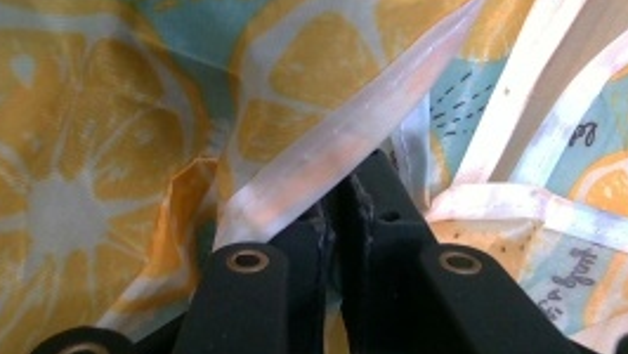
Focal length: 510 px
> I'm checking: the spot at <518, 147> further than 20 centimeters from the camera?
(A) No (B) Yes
A
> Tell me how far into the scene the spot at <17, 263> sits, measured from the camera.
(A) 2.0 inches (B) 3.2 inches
B
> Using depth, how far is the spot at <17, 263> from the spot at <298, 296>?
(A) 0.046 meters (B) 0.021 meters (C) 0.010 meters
A
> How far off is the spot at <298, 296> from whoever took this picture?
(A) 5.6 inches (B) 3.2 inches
B
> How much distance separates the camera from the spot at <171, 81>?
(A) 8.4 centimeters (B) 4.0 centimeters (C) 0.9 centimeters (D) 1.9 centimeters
A
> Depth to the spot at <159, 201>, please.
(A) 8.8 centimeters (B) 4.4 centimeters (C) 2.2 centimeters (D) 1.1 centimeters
A
